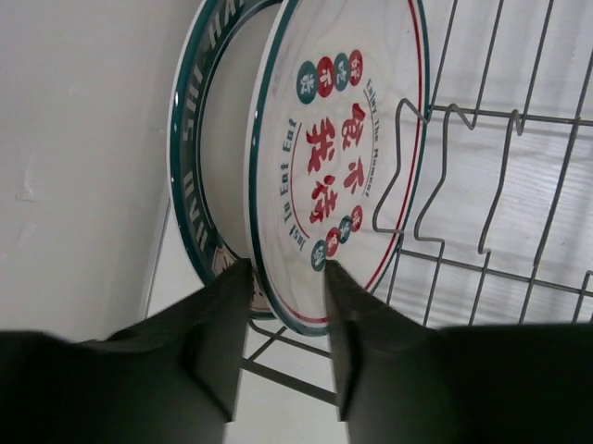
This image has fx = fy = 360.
farther from camera (the surface at (161, 384) vs the surface at (562, 356)):
the surface at (161, 384)
farther from camera (the surface at (182, 193) vs the surface at (317, 221)):
the surface at (317, 221)
farther from camera (the surface at (25, 197) vs the surface at (425, 35)):
the surface at (25, 197)
the surface at (522, 21) observed depth:
26 cm
3D distance between the surface at (161, 384) and the surface at (522, 21):
32 cm
